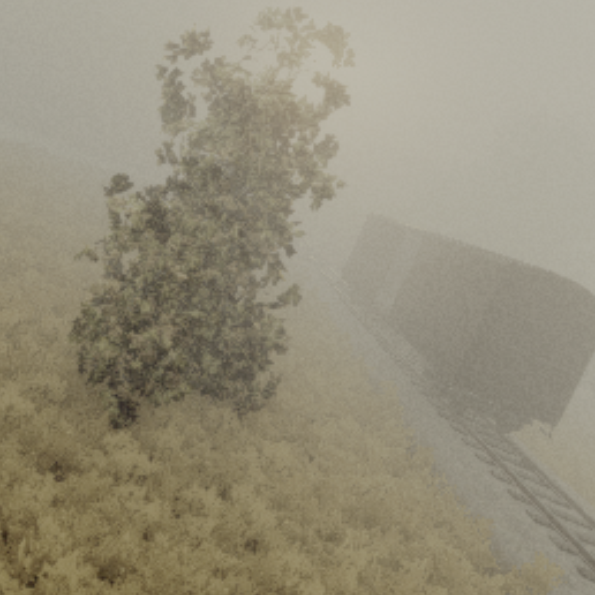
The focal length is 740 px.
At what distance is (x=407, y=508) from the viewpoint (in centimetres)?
1304

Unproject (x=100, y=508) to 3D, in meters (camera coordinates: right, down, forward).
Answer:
(-2.54, 2.70, 9.46)

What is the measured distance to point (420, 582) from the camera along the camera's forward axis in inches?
440

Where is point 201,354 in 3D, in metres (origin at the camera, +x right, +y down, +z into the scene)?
(-1.80, 1.05, 13.73)

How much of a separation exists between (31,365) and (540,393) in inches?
566

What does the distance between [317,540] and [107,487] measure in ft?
11.8

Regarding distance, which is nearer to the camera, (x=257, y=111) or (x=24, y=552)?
(x=24, y=552)

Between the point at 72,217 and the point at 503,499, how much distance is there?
1899cm

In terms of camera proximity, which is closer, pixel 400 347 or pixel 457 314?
pixel 457 314

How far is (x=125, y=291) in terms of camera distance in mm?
11809

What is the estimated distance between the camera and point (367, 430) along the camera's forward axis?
18.2 m

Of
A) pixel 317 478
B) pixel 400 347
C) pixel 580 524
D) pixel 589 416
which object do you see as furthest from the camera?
pixel 589 416

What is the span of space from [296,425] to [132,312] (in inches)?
204

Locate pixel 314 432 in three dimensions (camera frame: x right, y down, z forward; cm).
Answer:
(34, 283, 1560)

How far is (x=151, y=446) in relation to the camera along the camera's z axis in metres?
11.8

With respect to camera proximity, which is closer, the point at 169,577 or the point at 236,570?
the point at 169,577

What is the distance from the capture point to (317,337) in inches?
1040

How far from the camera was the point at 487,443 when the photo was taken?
2073 cm

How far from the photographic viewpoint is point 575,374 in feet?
68.8

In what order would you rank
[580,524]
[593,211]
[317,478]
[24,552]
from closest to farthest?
[24,552], [317,478], [580,524], [593,211]
